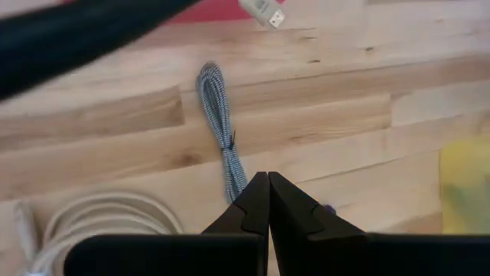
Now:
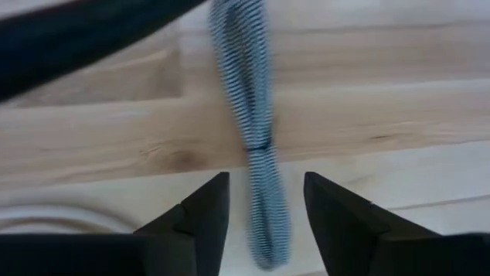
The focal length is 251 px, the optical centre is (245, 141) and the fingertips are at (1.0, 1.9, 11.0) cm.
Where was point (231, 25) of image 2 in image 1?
[207, 86]
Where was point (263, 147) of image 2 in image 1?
[230, 147]
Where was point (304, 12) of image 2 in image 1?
[245, 76]
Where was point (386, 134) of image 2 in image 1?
[299, 135]
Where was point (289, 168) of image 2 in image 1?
[246, 159]
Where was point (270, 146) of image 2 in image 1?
[233, 148]
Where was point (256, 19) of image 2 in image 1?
[220, 83]
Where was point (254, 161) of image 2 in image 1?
[226, 155]
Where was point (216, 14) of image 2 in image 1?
[199, 82]
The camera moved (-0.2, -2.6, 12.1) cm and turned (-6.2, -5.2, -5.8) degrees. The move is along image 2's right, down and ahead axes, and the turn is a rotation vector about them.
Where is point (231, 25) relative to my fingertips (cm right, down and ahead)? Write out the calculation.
In image 1: (207, 86)
Lens distortion: small
With the camera's turn undone = (207, 86) rotated by (6.2, 5.2, 5.8) degrees = (236, 55)
Shift in y = 55 - 25 = 30 px
Pixels from centre = 55 - 141 = -86 px
Depth = (focal length * move down - pixels from centre * move ahead) / shift = (251 * (-2.6) - (-86) * 12.1) / 30 = (-652.6 - (-1040.6)) / 30 = 388 / 30 = 12.9 cm
Right of the camera = (x - centre x) * depth / focal length = (231 - 245) * 12.9 / 251 = -0.7 cm
Down from the camera = (y - centre y) * depth / focal length = (25 - 141) * 12.9 / 251 = -6.0 cm
Offset = (right, down, depth) - fingertips = (-0.7, -6.0, 12.9) - (1.0, 1.9, 11.0) = (-1.7, -7.9, 1.9) cm
Between the fingers? no
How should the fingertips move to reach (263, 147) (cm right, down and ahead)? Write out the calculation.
In image 1: (230, 147)
Lens distortion: small
With the camera's turn undone = (230, 147) rotated by (6.2, 5.2, 5.8) degrees = (254, 119)
Shift in y = 119 - 147 = -28 px
Pixels from centre = 119 - 141 = -22 px
Depth = (focal length * move down - pixels from centre * move ahead) / shift = (251 * (-2.6) - (-22) * 12.1) / (-28) = (-652.6 - (-266.2)) / (-28) = -386.4 / (-28) = 13.8 cm
Right of the camera = (x - centre x) * depth / focal length = (263 - 245) * 13.8 / 251 = 1.0 cm
Down from the camera = (y - centre y) * depth / focal length = (147 - 141) * 13.8 / 251 = 0.3 cm
Offset = (right, down, depth) - fingertips = (1.0, 0.3, 13.8) - (1.0, 1.9, 11.0) = (0.0, -1.6, 2.8) cm
Between the fingers? no
